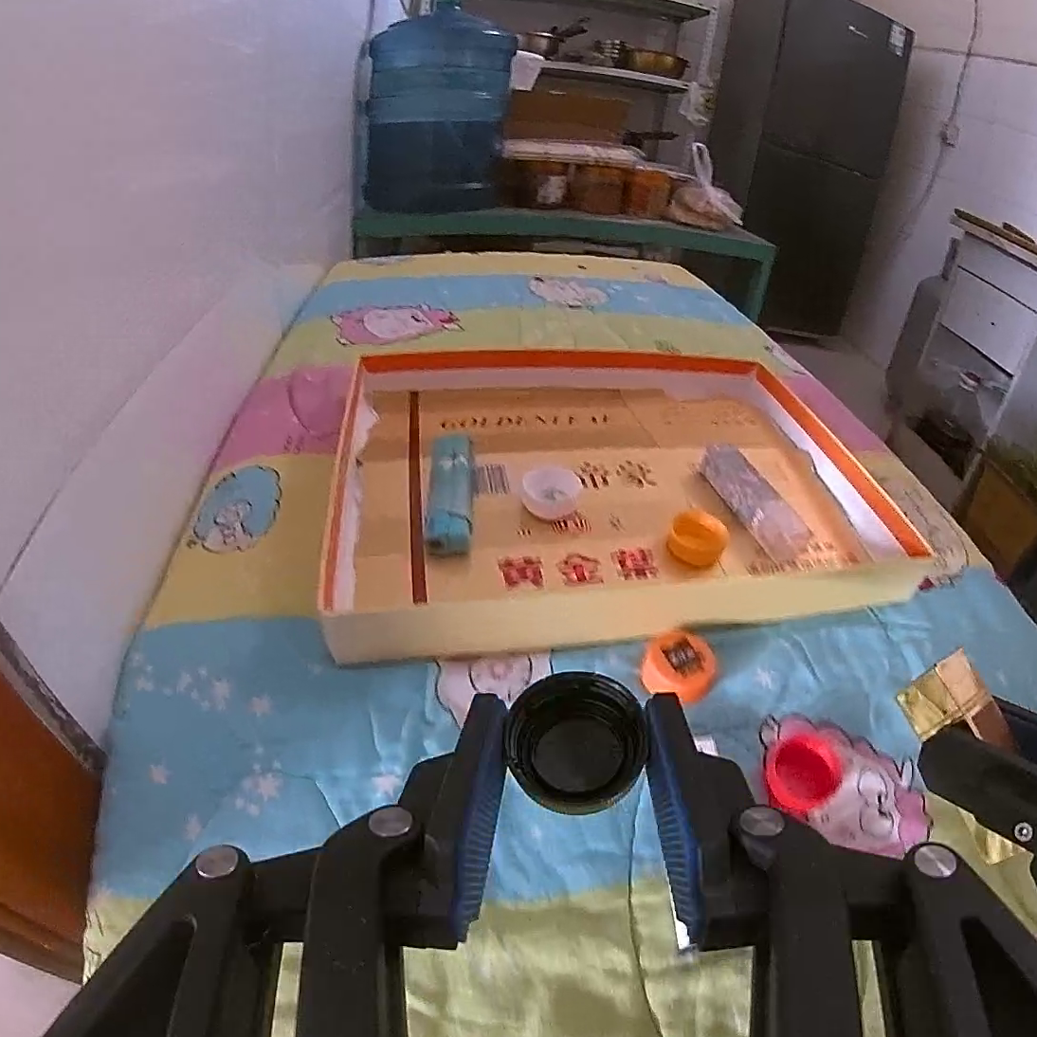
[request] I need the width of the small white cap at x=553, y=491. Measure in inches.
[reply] Approx. 1.3 inches.
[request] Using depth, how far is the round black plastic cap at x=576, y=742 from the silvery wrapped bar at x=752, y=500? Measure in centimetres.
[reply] Approx. 21.8 centimetres.
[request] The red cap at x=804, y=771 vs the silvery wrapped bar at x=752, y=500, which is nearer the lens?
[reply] The red cap.
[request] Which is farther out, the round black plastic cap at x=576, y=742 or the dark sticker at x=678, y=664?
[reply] The dark sticker.
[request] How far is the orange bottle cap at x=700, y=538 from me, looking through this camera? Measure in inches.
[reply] Approx. 11.7 inches.
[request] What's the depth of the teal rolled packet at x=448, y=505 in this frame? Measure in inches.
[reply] Approx. 10.9 inches.
